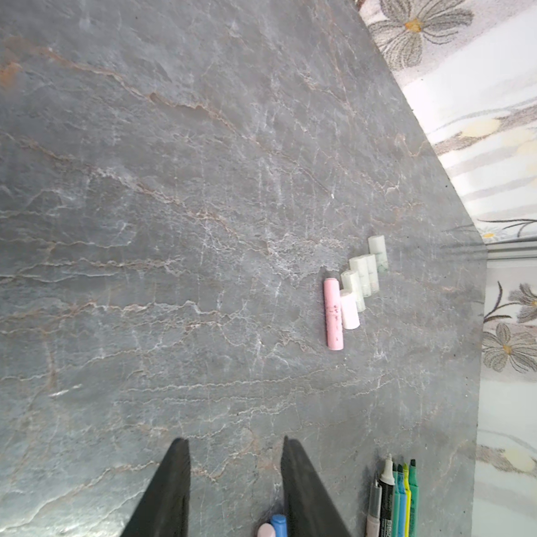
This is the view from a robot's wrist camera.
the pastel pink plastic pen cap at [267, 530] lateral position vs fingertips (millimeters; positive means left): -21
approach-axis distance from the fingertips to the pastel pink plastic pen cap at [267, 530] (millimeters): 57
up/down move to align with the pastel pink plastic pen cap at [267, 530] (tool frame) (millimeters; use signs: + is down): 156
